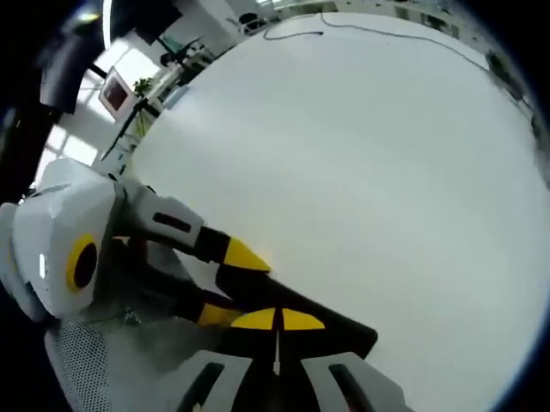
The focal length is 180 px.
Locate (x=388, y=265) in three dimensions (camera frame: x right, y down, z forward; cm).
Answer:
(9.1, 3.5, 12.3)

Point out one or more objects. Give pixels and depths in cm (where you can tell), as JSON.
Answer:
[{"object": "thin cable", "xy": [378, 32]}, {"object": "dark remote", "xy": [344, 330]}, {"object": "table", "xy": [361, 154], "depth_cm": 15.9}]

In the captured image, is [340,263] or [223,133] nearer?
[340,263]

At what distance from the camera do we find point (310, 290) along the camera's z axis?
0.14 m

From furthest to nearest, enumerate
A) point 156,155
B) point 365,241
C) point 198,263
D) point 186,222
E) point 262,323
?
point 156,155, point 198,263, point 365,241, point 186,222, point 262,323

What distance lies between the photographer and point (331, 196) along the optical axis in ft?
0.53

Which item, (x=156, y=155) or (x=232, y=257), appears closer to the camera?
(x=232, y=257)

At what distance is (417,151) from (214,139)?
11.29 inches

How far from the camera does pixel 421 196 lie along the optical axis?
0.12 metres

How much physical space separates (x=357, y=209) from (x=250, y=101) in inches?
10.17

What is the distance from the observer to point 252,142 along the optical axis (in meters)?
0.23

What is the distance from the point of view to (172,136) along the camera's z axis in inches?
14.18

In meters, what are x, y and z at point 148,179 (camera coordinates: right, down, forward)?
(-0.297, -0.099, 0.342)

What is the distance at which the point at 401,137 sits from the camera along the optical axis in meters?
0.14

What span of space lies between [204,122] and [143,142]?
38.6 centimetres

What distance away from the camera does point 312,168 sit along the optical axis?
17.7 cm

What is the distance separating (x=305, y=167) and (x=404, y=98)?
17.8cm

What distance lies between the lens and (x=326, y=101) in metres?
0.20
